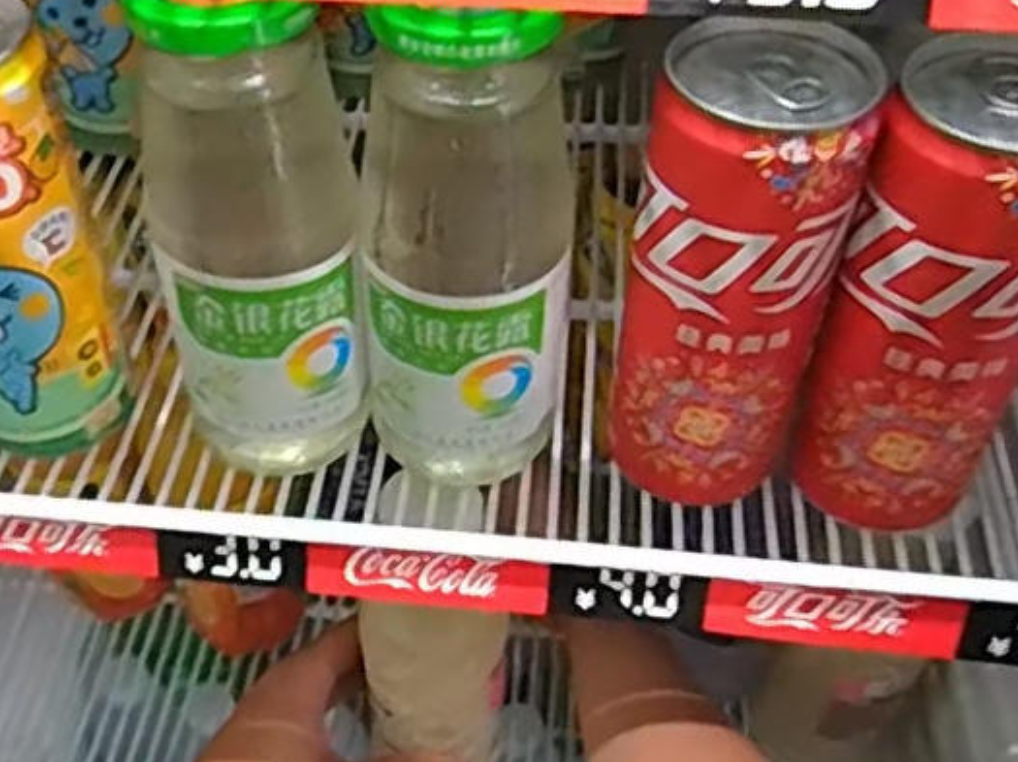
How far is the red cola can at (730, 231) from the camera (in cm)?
34.1
